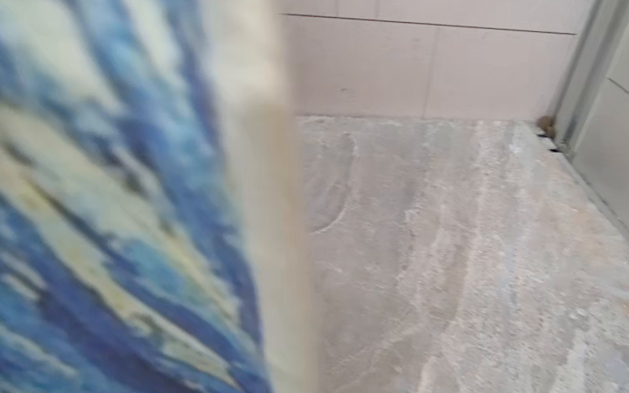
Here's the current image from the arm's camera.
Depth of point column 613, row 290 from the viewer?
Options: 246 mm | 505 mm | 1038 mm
246 mm
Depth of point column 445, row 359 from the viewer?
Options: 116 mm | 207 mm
207 mm
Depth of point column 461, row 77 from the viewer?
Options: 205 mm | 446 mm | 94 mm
446 mm
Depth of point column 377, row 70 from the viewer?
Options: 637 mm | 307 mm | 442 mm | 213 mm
442 mm
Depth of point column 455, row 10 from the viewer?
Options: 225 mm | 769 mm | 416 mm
416 mm
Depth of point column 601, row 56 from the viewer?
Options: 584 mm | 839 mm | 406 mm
406 mm
